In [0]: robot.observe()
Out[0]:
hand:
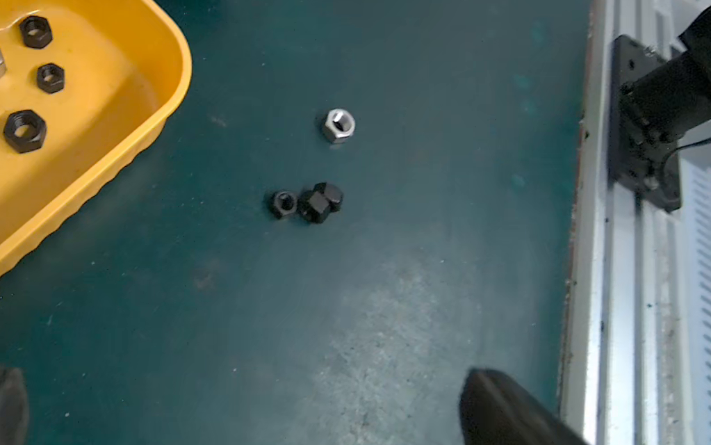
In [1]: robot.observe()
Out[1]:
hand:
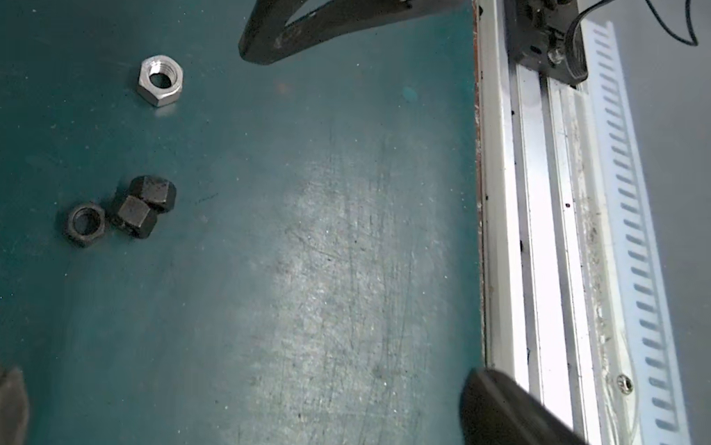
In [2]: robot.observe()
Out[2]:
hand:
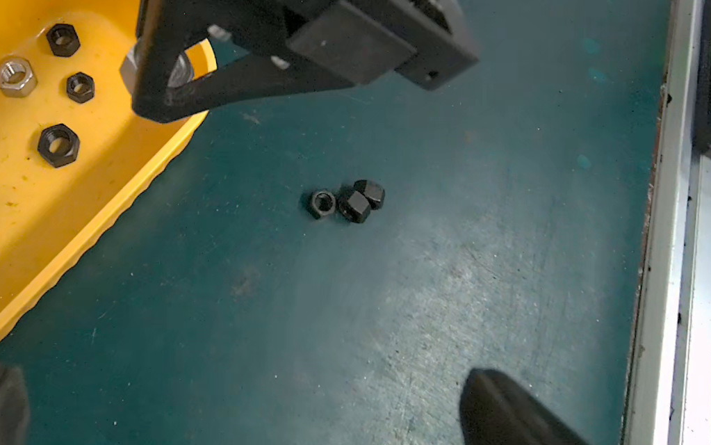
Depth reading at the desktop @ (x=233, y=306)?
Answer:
12 inches
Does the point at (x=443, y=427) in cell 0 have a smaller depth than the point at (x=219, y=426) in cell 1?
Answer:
no
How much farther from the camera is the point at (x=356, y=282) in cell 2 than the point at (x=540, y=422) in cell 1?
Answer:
10 inches
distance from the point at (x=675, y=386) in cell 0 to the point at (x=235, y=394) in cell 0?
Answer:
13 inches
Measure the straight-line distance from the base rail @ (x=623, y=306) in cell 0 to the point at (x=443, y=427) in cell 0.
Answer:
8 inches
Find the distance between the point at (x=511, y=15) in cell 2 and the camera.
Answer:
17 inches
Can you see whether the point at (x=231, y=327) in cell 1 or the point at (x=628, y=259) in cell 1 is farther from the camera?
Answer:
the point at (x=628, y=259) in cell 1
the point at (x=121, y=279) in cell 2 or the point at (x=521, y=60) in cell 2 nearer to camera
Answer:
the point at (x=121, y=279) in cell 2
